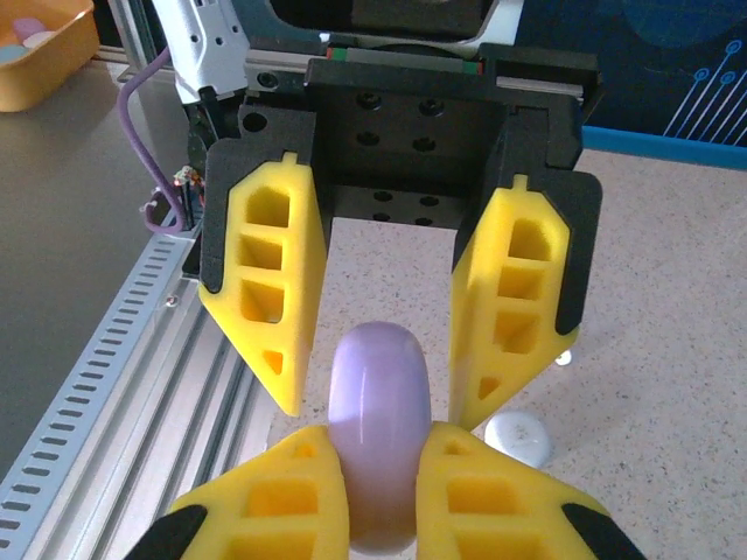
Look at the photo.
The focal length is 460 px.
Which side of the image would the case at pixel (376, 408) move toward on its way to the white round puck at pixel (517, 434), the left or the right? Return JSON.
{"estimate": "right"}
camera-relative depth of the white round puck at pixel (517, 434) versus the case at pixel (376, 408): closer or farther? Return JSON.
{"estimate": "farther"}
